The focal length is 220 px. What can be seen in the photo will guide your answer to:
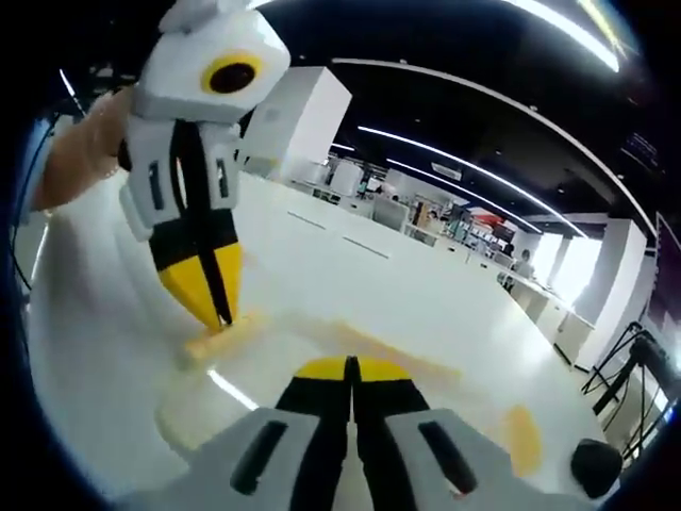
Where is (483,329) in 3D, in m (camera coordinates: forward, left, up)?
(0.299, -0.206, -0.112)

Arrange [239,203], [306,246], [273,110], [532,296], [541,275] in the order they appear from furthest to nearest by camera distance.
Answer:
1. [541,275]
2. [273,110]
3. [532,296]
4. [239,203]
5. [306,246]

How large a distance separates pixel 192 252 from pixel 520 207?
6223 mm

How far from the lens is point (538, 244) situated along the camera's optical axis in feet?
14.19

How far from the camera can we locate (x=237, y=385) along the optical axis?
0.10 meters

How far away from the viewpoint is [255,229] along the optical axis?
354 millimetres

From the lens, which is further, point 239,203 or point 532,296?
point 532,296

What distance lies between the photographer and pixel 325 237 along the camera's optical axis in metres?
0.47

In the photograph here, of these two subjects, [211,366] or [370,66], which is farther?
[370,66]

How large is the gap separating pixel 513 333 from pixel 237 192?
18.15 inches

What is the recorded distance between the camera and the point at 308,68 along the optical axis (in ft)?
8.05

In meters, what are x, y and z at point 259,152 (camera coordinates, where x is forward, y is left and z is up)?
(2.904, 1.423, 1.602)

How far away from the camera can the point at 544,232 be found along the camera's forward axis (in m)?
4.33

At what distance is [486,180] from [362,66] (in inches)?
150.53

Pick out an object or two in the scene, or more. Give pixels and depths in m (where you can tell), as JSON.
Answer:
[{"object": "yellow latch", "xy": [218, 339], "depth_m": 0.120}, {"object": "mouse", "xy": [596, 466]}, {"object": "box lid", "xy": [298, 351], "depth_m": 0.144}]

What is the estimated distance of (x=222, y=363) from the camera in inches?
4.14

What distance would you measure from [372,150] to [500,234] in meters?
3.57

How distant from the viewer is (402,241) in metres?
0.85
